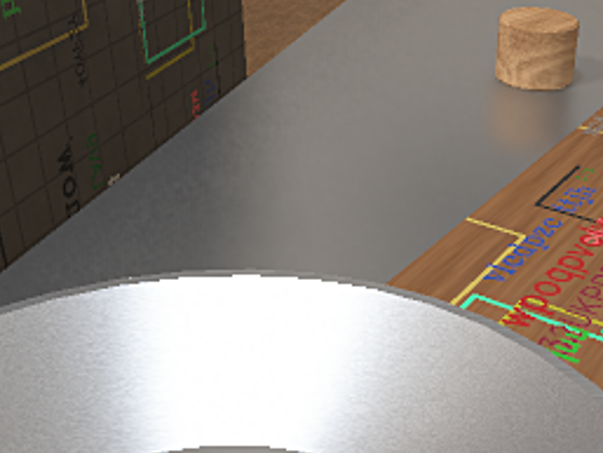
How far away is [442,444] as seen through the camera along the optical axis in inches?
7.42

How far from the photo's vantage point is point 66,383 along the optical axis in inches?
8.13

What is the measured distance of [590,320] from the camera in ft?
0.793

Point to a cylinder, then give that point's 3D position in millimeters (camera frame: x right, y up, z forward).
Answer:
[536,48], at (99, 75, 386)

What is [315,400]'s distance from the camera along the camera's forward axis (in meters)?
0.204

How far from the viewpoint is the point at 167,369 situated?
0.692 feet

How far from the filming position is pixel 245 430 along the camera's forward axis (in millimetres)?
203
